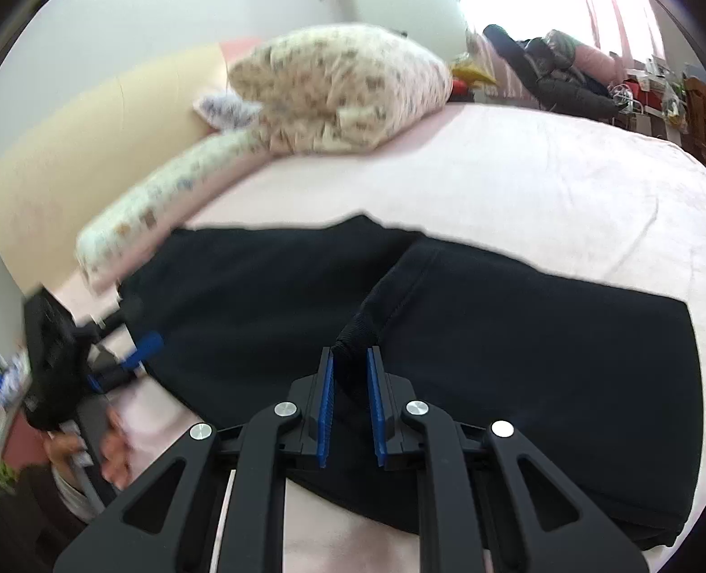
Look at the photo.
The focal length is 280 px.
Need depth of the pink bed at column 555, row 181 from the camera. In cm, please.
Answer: I'd estimate 33 cm.
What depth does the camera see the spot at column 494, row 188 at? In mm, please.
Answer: 352 mm, roughly.
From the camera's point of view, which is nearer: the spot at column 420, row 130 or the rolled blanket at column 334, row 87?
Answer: The rolled blanket at column 334, row 87 sits closer.
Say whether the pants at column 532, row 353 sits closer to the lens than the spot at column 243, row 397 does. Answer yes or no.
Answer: yes
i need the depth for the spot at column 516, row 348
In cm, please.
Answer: Roughly 15 cm.
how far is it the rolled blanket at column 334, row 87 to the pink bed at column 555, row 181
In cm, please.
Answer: Approximately 47 cm.
